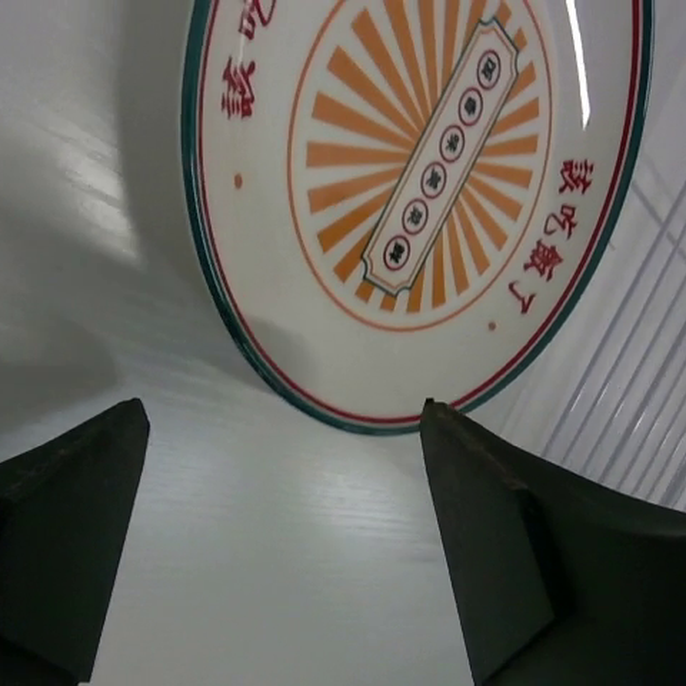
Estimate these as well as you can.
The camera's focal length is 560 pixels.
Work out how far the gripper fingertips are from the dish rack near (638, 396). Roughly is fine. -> About 33 centimetres
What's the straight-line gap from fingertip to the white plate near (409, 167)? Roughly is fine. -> About 9 centimetres
